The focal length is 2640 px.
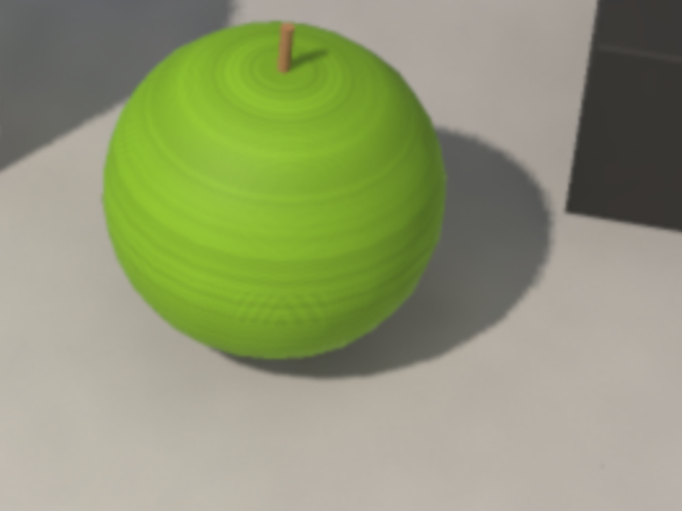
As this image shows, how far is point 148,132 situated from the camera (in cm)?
50.0

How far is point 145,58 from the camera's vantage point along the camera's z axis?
1.958 ft

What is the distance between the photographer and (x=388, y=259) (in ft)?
1.64

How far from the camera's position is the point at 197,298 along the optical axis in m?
0.50
